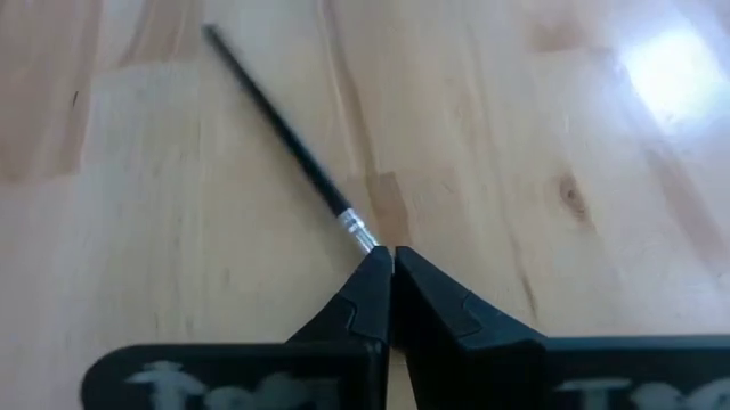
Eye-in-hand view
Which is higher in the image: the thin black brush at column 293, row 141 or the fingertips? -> the thin black brush at column 293, row 141
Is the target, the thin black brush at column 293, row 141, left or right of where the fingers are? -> left
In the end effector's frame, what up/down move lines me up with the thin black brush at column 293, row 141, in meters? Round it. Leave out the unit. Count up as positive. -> 0.03
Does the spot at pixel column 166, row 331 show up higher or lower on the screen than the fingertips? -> lower
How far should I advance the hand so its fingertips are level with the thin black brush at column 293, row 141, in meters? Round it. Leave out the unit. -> 0.04
